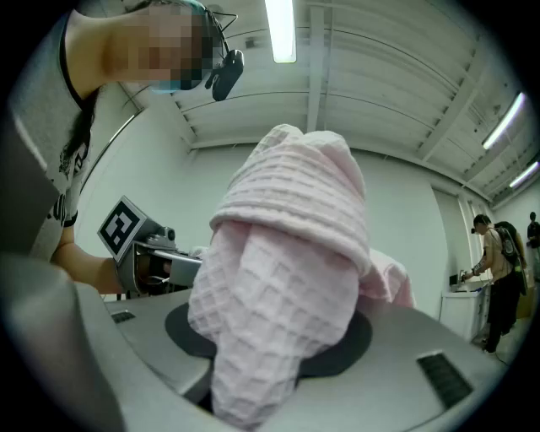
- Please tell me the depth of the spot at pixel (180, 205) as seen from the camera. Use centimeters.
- About 150.8 cm.
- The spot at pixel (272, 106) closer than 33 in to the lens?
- No.
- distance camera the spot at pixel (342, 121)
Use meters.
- About 1.268 m.
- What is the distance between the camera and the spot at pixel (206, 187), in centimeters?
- About 156.6 cm.
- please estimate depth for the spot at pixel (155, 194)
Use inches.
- About 53.7 in.
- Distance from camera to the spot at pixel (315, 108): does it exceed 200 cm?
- No.
